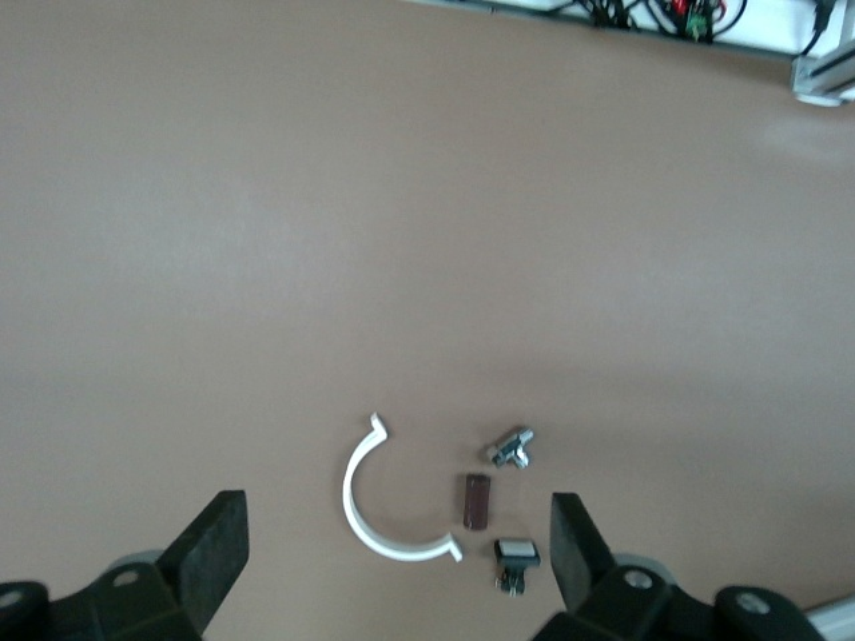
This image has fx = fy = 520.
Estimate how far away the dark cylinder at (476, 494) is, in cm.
60.5
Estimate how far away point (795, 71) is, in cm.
62.4
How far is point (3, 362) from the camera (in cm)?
58.7
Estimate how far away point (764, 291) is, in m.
0.641
